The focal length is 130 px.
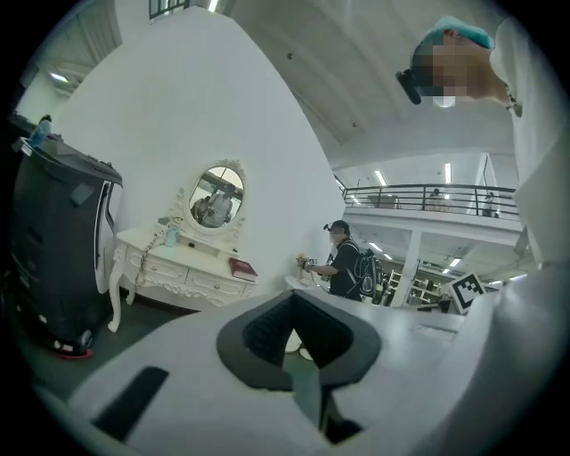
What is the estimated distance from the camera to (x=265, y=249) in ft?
4.595

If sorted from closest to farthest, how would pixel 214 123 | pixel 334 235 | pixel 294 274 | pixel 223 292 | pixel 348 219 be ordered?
pixel 223 292 < pixel 214 123 < pixel 334 235 < pixel 294 274 < pixel 348 219

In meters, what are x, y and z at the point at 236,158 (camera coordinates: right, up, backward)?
(-0.465, 0.622, -1.107)

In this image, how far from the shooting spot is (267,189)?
1.323m

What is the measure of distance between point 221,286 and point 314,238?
1.306 meters

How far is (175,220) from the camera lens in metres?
0.749

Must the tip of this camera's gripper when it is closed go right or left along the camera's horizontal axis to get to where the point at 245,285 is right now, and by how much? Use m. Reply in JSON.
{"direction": "left", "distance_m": 0.312}

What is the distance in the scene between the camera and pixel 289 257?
159.0 centimetres

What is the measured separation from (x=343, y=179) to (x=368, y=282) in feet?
18.527

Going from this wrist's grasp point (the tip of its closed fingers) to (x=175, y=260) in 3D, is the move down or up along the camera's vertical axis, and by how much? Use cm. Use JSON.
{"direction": "down", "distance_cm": 15.0}

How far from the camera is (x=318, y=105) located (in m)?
3.793

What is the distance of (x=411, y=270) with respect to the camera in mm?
2302

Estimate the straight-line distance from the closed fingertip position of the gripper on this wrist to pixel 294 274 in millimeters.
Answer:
1596

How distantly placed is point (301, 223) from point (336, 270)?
69.0 cm

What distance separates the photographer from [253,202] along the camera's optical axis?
4.134 feet

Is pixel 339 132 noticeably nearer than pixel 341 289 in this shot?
No

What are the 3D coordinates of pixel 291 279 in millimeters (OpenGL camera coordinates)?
(43, -580, -1420)

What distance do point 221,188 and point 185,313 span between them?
1.305 metres

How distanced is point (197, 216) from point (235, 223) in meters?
0.345

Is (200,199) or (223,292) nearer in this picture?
(223,292)

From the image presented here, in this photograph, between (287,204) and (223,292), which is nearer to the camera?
(223,292)

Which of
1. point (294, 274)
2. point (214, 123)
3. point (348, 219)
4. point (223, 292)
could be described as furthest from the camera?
point (348, 219)

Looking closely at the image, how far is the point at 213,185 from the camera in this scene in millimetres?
1085

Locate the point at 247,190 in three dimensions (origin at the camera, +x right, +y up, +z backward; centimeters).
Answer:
(-37.9, 33.9, -121.0)

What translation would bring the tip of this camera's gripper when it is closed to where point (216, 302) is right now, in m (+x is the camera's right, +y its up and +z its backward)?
(-0.495, -0.470, -0.684)

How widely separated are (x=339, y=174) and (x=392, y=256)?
4110 millimetres

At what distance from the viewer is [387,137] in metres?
3.457
